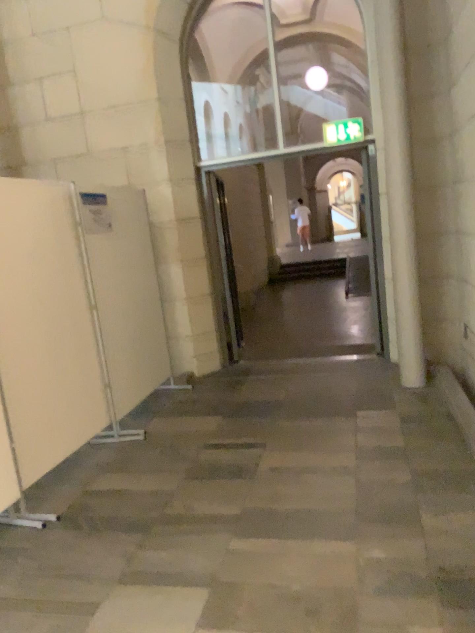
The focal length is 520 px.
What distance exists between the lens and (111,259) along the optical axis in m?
4.12

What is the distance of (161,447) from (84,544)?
1137 millimetres

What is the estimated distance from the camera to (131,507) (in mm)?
2922

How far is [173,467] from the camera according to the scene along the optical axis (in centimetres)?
338

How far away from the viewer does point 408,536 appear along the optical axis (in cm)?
238

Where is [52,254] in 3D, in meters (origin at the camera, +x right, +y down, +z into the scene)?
(-1.22, -0.39, 3.40)

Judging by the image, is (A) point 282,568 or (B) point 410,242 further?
(B) point 410,242

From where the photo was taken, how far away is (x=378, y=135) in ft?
13.5

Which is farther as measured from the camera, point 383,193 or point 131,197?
point 131,197

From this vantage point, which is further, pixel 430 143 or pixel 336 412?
pixel 430 143

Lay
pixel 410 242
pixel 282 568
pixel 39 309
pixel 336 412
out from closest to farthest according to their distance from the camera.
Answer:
pixel 282 568 → pixel 39 309 → pixel 336 412 → pixel 410 242

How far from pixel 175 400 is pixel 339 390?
1445mm

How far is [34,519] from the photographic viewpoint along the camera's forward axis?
113 inches

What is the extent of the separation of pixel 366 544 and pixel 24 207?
2.69 m

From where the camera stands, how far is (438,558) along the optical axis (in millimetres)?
2213

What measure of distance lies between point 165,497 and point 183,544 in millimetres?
500

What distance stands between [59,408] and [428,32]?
3800mm

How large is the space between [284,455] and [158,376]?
1883 mm

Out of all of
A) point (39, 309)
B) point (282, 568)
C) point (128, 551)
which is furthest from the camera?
point (39, 309)

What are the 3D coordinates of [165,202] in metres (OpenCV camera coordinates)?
(-0.70, -1.08, 5.00)

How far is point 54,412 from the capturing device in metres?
3.32

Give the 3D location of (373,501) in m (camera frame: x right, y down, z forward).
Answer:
(0.70, 0.97, 2.69)

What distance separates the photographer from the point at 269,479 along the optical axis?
3061 millimetres
